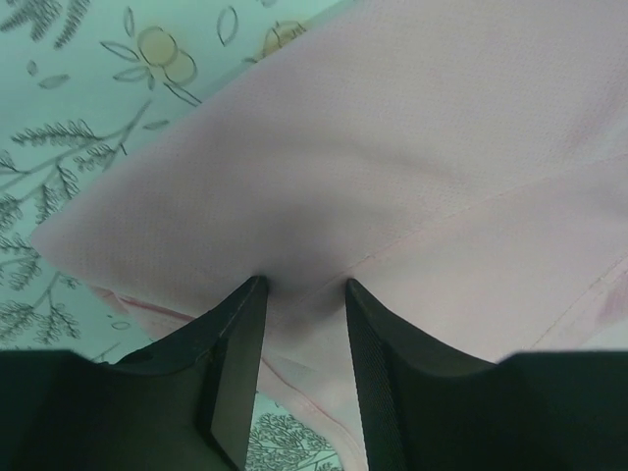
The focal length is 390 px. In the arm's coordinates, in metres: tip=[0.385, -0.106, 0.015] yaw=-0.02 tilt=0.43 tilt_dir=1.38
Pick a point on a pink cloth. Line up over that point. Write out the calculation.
Pink cloth: at (428, 149)
Going straight down, the gripper lands at: (302, 282)
Error right in the picture ≈ 0.042 m
Error up in the picture ≈ 0.052 m
Picture right, in the arm's axes = (cos(yaw), sin(yaw)) = (cos(-0.02), sin(-0.02)) = (1.000, -0.020)
Picture up, in the arm's axes = (-sin(yaw), cos(yaw)) = (0.020, 1.000)
Move = error right × picture right + error up × picture up = 0.042 × (1.000, -0.020) + 0.052 × (0.020, 1.000) = (0.043, 0.051) m
Target = tip + move = (0.385, -0.106) + (0.043, 0.051) = (0.428, -0.055) m
Length of the move = √(0.043² + 0.051²) = 0.067 m
Already lined up (within 0.02 m)? 0.067 ≥ 0.02, so no
